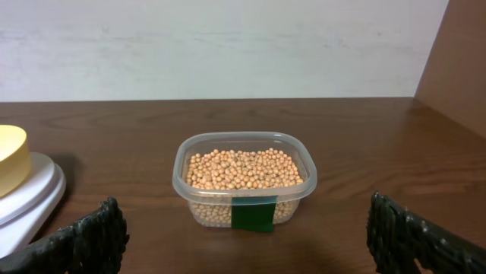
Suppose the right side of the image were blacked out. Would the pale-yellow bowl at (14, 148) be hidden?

no

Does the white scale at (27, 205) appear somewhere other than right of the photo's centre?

yes

